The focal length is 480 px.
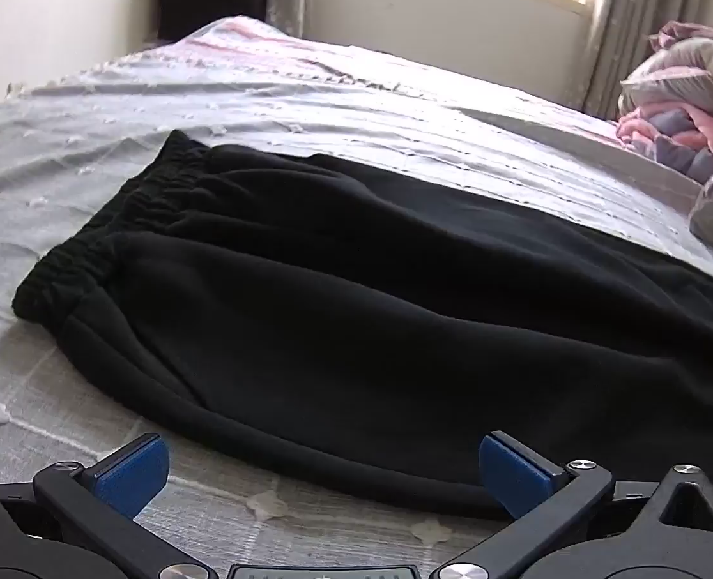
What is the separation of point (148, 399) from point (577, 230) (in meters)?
0.471

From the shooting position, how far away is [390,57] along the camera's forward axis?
4.126ft

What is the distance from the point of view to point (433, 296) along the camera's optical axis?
12.70 inches

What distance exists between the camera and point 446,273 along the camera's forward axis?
0.334 m

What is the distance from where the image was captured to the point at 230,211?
346mm

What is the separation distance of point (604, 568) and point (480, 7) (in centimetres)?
234.4

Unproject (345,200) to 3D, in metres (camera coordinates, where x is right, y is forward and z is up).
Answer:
(-0.007, 0.340, 0.064)

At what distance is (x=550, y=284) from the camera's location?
1.096 feet

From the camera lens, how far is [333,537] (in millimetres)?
188

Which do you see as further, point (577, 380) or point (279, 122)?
point (279, 122)

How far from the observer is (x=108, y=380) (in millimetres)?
218

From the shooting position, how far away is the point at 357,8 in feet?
6.398

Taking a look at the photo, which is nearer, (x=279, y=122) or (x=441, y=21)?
(x=279, y=122)

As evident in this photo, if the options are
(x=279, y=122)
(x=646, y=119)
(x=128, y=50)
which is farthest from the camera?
(x=128, y=50)

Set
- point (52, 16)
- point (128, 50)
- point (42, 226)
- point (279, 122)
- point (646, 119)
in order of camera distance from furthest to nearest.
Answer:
point (128, 50) → point (52, 16) → point (646, 119) → point (279, 122) → point (42, 226)

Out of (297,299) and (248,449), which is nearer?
(248,449)

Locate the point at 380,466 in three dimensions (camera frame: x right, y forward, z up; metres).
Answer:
(0.012, 0.219, -0.085)

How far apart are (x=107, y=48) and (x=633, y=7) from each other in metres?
2.330

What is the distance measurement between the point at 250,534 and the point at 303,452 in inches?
1.84

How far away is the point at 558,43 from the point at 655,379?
2.193 meters

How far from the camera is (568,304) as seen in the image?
0.333m

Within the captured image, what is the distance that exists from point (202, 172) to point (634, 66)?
7.531 ft

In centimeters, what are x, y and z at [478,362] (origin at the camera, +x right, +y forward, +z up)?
(7.5, 28.1, -4.4)
